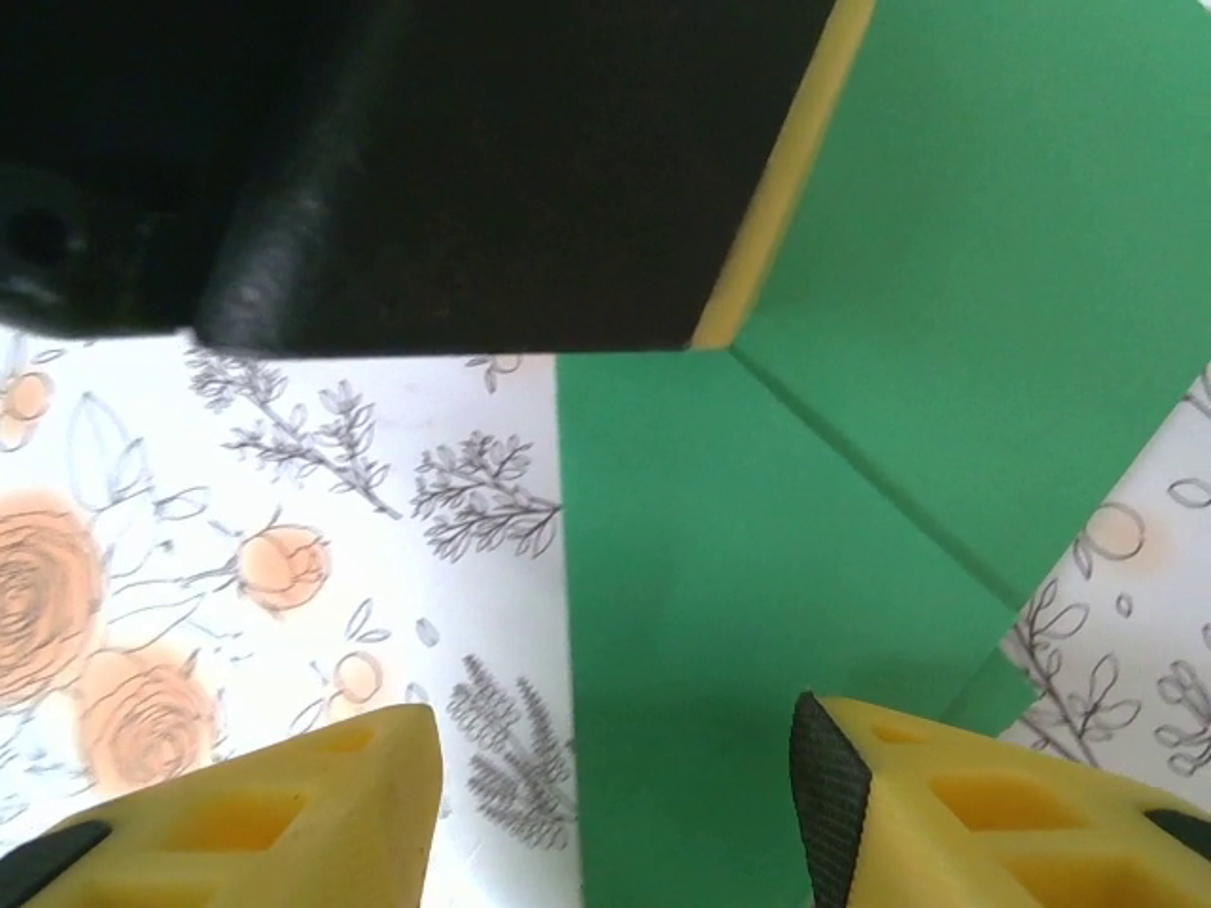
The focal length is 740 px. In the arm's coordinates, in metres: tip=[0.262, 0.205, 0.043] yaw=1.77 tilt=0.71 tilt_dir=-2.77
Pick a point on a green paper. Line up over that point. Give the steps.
Green paper: pixel (746, 576)
Where the gripper would land: (645, 713)
Error right in the image ≈ 0.018 m
Error up in the image ≈ 0.023 m
Image right, in the arm's axes = (cos(yaw), sin(yaw)) = (cos(1.77), sin(1.77)) = (-0.198, 0.980)
Image up, in the arm's axes = (-sin(yaw), cos(yaw)) = (-0.980, -0.198)
Move = error right × image right + error up × image up = 0.018 × (-0.198, 0.980) + 0.023 × (-0.980, -0.198) = (-0.026, 0.013) m
Target = tip + move = (0.262, 0.205) + (-0.026, 0.013) = (0.236, 0.218) m
Distance to move = √((-0.026)² + 0.013²) = 0.029 m
Lined up to begin with (within 0.02 m)? 0.029 ≥ 0.02, so no
